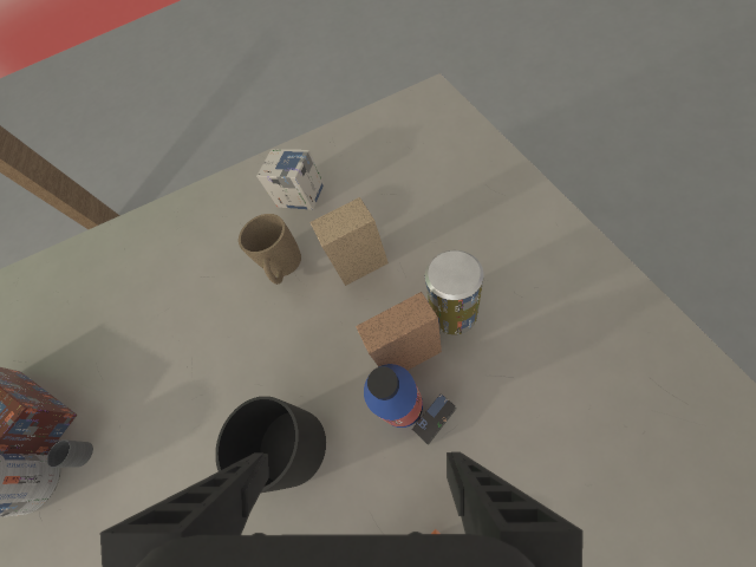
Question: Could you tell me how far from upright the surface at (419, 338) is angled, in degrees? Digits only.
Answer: 0

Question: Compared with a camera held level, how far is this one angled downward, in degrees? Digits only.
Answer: 59

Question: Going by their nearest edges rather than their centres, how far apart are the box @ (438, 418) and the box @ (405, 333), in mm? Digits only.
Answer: 51

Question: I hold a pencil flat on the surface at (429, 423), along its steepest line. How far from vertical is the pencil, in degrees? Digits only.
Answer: 90

